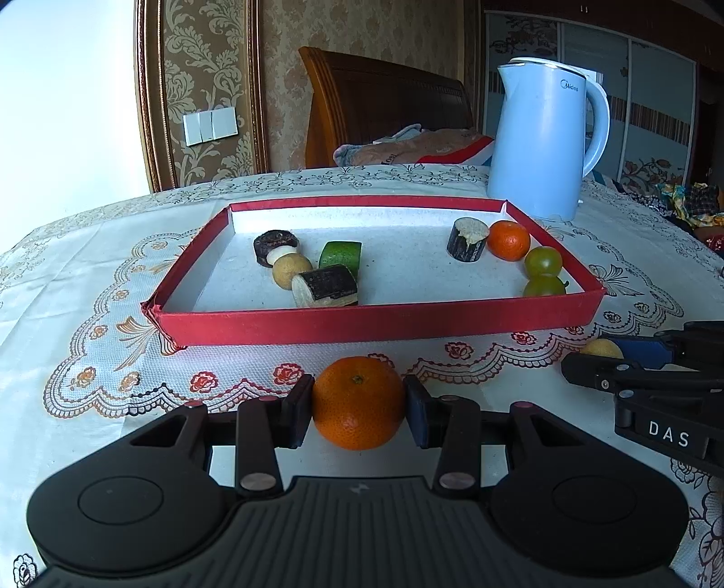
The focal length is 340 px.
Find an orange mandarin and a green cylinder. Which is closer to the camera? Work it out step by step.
Orange mandarin: pixel (359, 403), depth ≈ 12.6 cm
Green cylinder: pixel (340, 256), depth ≈ 25.3 cm
Compare the depths: 12.6 < 25.3
Closer to the camera: orange mandarin
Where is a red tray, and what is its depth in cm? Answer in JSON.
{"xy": [376, 322], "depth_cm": 20.4}
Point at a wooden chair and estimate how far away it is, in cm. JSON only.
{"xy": [385, 104], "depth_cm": 138.3}
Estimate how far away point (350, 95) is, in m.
1.171
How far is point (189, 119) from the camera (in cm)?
74.3
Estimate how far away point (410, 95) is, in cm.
157.7
